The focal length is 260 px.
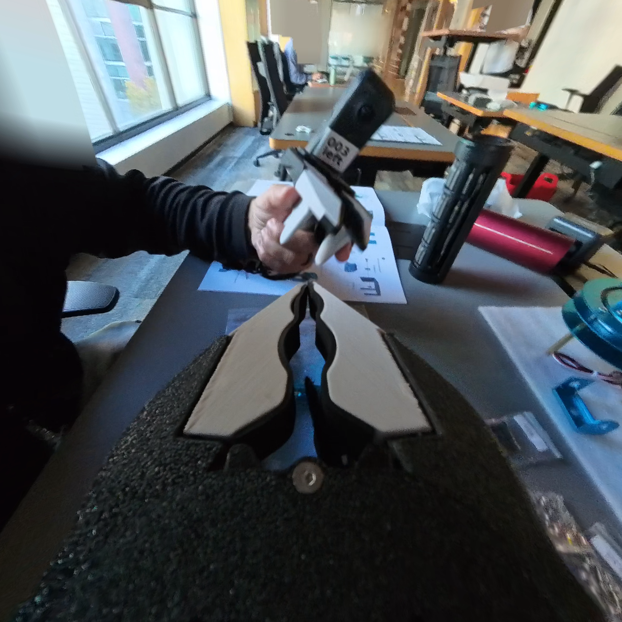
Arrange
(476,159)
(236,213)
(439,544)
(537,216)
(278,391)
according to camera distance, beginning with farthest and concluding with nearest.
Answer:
(537,216) → (236,213) → (476,159) → (278,391) → (439,544)

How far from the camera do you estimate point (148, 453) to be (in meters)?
0.06

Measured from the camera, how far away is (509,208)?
497 mm

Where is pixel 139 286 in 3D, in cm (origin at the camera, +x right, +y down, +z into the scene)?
(-95.7, -13.7, 145.9)

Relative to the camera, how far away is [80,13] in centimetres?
184.6

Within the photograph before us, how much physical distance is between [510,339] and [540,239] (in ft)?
0.64

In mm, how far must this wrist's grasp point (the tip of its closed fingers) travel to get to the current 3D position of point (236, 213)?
237

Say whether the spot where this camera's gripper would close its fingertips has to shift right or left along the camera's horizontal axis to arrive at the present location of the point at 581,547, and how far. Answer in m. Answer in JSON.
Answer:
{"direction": "right", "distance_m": 0.192}

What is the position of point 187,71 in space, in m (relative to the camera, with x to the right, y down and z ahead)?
(-1.559, -3.018, 3.283)

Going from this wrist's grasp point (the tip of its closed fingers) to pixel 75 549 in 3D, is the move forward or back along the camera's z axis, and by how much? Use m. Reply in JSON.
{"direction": "back", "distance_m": 0.107}

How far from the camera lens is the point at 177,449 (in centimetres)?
6.0

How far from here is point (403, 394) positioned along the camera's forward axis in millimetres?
73

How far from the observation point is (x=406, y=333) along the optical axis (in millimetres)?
321

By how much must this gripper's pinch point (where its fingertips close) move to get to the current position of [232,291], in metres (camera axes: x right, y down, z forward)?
(-0.107, -0.012, 0.205)

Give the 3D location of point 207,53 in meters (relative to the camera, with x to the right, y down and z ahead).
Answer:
(-1.409, -3.510, 3.564)

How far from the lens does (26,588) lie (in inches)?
6.31

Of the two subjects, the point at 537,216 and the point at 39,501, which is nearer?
the point at 39,501

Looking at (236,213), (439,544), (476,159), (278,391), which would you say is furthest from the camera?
(236,213)

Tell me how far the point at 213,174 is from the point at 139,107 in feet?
2.83

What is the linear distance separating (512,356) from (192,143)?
12.060ft

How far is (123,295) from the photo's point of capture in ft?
4.60

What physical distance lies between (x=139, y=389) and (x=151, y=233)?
24.1cm

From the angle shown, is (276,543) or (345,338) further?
(345,338)

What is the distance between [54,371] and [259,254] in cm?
32.6

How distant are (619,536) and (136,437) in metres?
0.33

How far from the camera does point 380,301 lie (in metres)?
0.36

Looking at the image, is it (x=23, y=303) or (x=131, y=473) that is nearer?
(x=131, y=473)
